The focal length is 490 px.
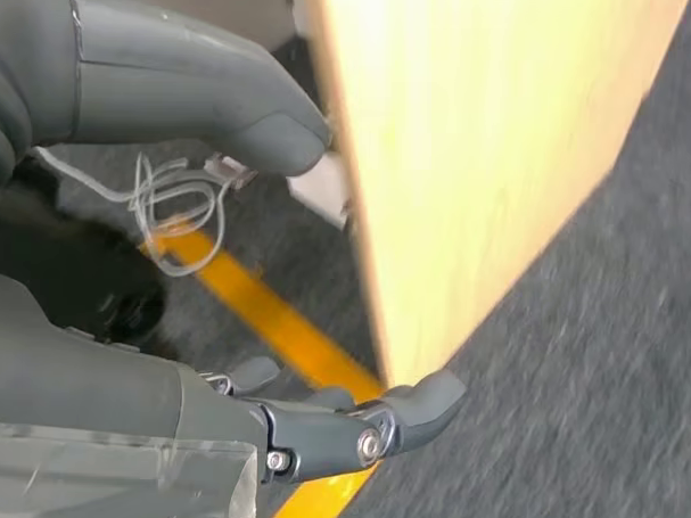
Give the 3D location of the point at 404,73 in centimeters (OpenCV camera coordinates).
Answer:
(3.5, -10.9, 29.0)

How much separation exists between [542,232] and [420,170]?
1.642 feet

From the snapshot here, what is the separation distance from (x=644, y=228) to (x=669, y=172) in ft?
0.48

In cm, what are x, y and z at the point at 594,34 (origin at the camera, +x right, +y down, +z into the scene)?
(24.4, -22.0, 48.9)

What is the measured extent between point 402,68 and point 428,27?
0.03m

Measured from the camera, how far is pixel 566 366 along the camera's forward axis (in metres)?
0.73

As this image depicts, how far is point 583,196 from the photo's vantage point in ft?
2.91

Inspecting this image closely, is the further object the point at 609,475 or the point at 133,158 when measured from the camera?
the point at 133,158

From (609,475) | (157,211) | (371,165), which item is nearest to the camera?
(371,165)

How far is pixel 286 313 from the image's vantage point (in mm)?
840

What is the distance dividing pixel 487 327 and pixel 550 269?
0.507 ft

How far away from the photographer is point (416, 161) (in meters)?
0.36

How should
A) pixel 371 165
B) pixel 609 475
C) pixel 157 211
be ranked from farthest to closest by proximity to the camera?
pixel 157 211, pixel 609 475, pixel 371 165

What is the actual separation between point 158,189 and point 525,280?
2.614 feet

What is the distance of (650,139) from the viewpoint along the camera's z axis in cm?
96.8

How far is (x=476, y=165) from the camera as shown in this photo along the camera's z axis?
0.45m

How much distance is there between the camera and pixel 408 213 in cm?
39.2

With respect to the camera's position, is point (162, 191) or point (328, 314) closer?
point (328, 314)

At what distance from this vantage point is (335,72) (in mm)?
251

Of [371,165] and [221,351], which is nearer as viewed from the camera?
[371,165]

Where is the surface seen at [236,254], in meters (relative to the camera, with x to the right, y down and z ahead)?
(-0.209, -0.009, 0.930)

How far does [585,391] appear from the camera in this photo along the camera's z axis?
0.71 metres

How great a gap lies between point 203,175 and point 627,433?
0.93m
